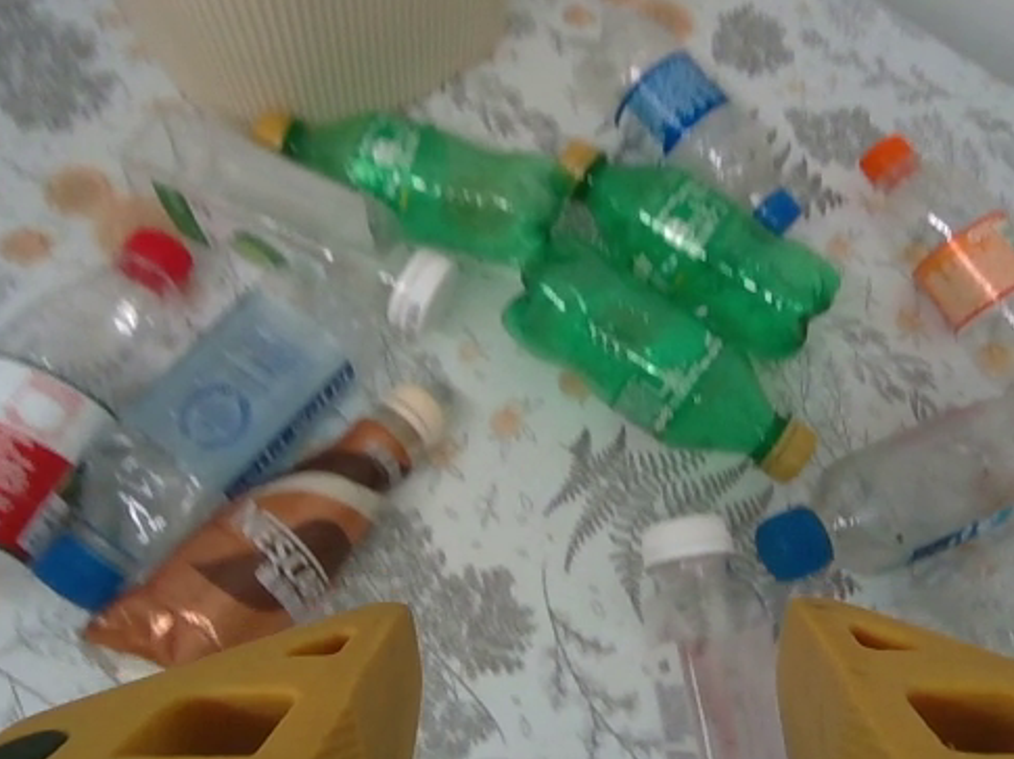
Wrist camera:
Q1. In the displayed image, does the bottle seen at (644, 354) lie down or up relative to the white cap seen at (690, 536)?
A1. up

Q2. Is the bottle narrow enough for the fingers, given they open to 2.4 cm?
A2. no

Q3. left or right: which way should the white cap seen at (690, 536) move to be centred horizontally in the shot?
A3. left

